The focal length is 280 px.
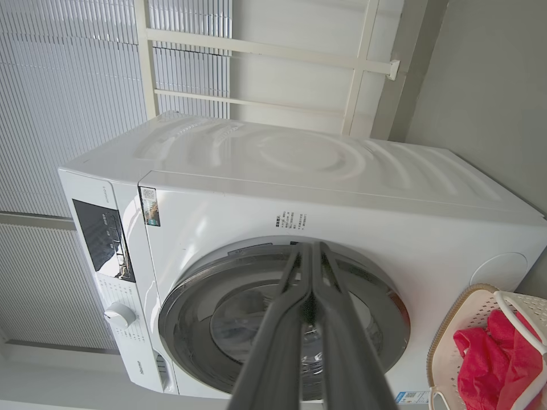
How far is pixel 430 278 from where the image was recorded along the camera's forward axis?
46.3cm

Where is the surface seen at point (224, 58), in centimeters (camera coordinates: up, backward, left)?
(64.3, -131.0, 21.2)

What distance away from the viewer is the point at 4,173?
1.70 m

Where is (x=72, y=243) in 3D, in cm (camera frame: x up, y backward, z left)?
(-24.6, -185.2, 125.5)

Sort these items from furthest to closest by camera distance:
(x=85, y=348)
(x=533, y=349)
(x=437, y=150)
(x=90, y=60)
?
(x=85, y=348)
(x=90, y=60)
(x=437, y=150)
(x=533, y=349)

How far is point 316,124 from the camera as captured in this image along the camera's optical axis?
1388 millimetres

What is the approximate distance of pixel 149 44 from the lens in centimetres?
120.9

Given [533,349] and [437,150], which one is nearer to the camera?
[533,349]

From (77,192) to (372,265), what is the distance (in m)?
0.48

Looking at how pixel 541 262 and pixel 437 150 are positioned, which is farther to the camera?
pixel 437 150

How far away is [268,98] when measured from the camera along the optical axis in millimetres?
1383

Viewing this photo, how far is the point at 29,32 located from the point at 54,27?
130 mm

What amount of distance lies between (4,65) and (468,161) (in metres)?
2.05

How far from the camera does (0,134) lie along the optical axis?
160.8 cm

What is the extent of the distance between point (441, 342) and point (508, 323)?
132mm

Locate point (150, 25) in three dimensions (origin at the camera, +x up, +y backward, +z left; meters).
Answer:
(0.716, -1.218, 0.488)

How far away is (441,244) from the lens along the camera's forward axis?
1.434 feet

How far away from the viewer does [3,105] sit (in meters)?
1.54

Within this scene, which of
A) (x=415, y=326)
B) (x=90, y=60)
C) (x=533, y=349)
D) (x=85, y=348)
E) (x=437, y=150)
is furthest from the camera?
(x=85, y=348)

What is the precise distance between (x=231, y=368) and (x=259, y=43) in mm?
1215

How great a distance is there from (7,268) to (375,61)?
2.59 meters

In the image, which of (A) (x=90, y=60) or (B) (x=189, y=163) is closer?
(B) (x=189, y=163)

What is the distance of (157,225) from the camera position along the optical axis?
1.506 ft
